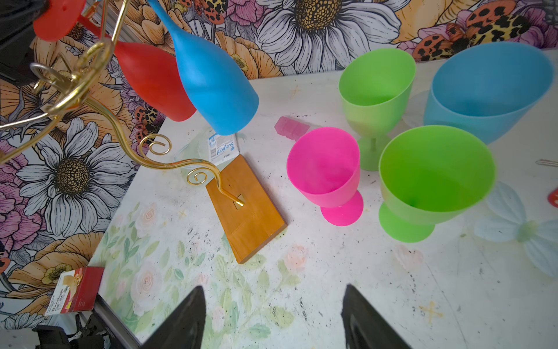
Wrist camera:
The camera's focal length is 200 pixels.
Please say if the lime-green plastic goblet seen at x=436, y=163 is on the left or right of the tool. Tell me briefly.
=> Hmm, right.
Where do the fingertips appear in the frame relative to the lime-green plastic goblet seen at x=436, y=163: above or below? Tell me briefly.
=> The fingertips appear below the lime-green plastic goblet seen at x=436, y=163 in the frame.
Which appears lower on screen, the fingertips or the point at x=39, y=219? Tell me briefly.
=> The fingertips are lower in the shot.
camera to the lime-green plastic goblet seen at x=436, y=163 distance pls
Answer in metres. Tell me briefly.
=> 0.215 meters, roughly.
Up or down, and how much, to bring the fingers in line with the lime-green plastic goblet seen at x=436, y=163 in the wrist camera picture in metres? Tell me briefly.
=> It's 0.010 meters up.
